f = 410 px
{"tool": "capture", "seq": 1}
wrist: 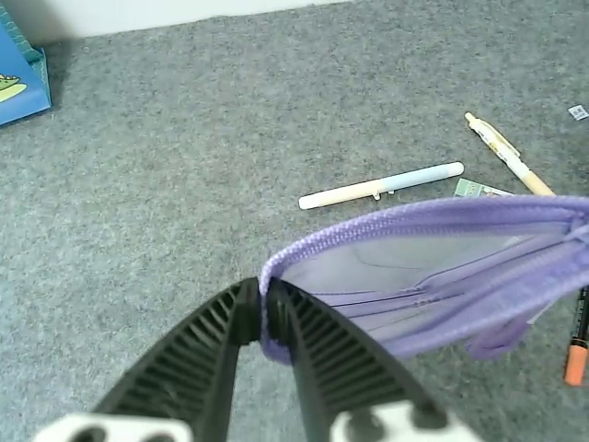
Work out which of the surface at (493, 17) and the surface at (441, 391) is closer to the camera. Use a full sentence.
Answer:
In the comparison between the surface at (493, 17) and the surface at (441, 391), the closer to the camera is the surface at (441, 391).
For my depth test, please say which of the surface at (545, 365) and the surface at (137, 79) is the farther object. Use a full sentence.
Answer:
Between the surface at (545, 365) and the surface at (137, 79), the more distant from the lens is the surface at (137, 79).
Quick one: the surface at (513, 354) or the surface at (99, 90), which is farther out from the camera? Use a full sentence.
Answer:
When the surface at (99, 90) and the surface at (513, 354) are compared by camera distance, the farther is the surface at (99, 90).
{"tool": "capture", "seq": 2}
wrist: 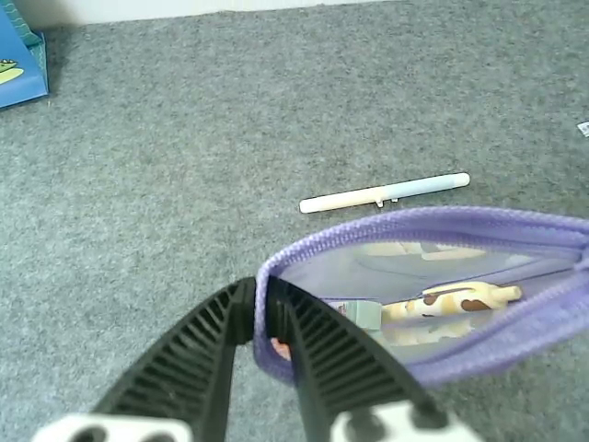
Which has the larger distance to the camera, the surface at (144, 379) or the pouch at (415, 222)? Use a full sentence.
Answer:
Between the pouch at (415, 222) and the surface at (144, 379), the one that lies farther from the camera is the pouch at (415, 222).
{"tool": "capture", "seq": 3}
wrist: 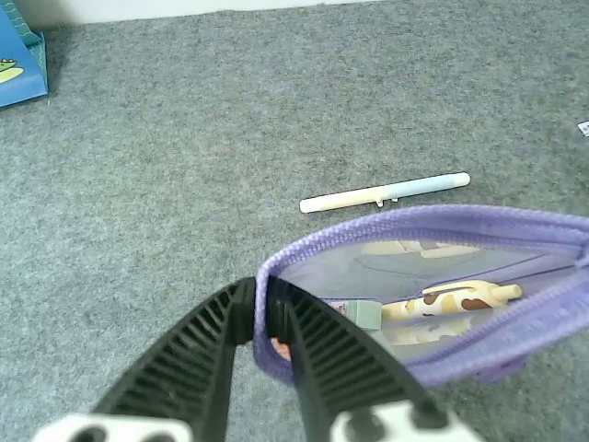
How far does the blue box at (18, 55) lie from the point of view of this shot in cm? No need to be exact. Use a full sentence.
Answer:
Along the camera's viewing axis, the blue box at (18, 55) is 37 cm out.
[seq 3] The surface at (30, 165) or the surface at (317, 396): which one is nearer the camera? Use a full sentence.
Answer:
Looking at the surface at (30, 165) and the surface at (317, 396), the camera sits closer to the surface at (317, 396).
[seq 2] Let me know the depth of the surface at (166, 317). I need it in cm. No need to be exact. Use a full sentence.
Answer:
Along the camera's viewing axis, the surface at (166, 317) is 30 cm out.
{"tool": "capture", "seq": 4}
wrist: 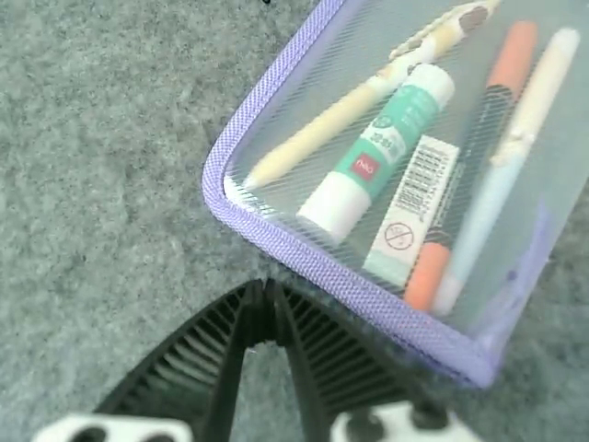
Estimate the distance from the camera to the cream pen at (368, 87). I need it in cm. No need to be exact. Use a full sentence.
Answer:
The range from the camera to the cream pen at (368, 87) is 16 cm.
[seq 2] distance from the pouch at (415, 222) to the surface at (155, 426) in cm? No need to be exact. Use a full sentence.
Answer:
The Euclidean distance from the pouch at (415, 222) to the surface at (155, 426) measures 10 cm.
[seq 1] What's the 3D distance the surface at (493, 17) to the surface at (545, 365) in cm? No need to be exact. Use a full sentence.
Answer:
A straight line from the surface at (493, 17) to the surface at (545, 365) would be 30 cm long.
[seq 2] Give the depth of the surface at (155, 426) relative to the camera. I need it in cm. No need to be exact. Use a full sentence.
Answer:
The camera depth at the surface at (155, 426) is 7 cm.
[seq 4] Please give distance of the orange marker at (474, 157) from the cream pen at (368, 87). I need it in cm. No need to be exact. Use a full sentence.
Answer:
distance from the orange marker at (474, 157) to the cream pen at (368, 87) is roughly 5 cm
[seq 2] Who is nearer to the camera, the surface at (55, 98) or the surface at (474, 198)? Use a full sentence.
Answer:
From the camera's viewpoint, the closer of the surface at (55, 98) and the surface at (474, 198) is the surface at (474, 198).
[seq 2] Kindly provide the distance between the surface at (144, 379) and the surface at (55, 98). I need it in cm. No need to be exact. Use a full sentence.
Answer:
A string stretched from the surface at (144, 379) to the surface at (55, 98) would measure 36 cm.
